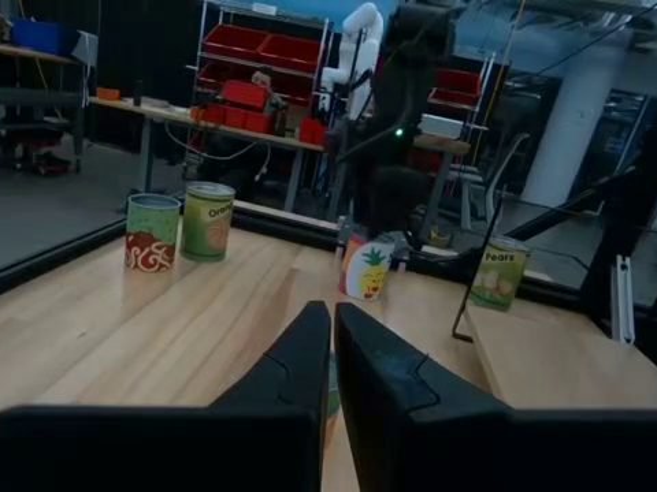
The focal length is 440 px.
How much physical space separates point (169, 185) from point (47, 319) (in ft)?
11.105

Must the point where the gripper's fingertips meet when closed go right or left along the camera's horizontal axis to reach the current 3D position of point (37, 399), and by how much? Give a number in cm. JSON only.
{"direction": "left", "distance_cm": 21.9}

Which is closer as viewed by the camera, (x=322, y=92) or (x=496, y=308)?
(x=496, y=308)

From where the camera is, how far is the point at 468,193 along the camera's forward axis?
3.480 metres

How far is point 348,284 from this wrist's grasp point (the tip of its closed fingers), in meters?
0.491

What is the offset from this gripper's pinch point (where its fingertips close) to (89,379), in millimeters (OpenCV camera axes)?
(-196, 88, 234)

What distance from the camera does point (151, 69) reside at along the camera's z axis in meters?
4.060

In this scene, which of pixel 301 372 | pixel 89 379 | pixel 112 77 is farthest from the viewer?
pixel 112 77

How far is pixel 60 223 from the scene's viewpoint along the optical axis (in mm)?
2861

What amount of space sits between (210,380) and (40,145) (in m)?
4.217

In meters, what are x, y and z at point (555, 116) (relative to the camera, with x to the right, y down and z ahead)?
(2.092, -1.198, 4.244)

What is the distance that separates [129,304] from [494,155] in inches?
164.45

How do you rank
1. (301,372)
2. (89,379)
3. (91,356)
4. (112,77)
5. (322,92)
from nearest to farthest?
(301,372), (89,379), (91,356), (322,92), (112,77)

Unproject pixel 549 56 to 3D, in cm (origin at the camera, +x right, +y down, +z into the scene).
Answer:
(202.0, -173.8, 419.5)

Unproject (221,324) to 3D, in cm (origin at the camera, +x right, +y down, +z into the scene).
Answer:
(-11.5, 8.4, 46.7)

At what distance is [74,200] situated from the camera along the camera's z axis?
3291mm

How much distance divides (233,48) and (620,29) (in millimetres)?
3359

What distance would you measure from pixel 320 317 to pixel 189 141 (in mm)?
3558

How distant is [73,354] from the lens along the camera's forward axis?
0.366m

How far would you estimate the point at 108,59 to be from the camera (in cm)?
404.4

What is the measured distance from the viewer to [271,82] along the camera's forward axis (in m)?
3.607

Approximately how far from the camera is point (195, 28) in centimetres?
401.4

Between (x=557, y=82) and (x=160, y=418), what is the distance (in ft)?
15.982

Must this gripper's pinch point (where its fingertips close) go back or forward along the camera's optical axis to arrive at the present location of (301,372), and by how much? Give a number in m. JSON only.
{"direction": "back", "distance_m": 0.041}

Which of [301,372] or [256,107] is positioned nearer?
[301,372]

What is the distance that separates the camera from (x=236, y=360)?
0.412 metres

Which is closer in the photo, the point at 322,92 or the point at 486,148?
the point at 322,92
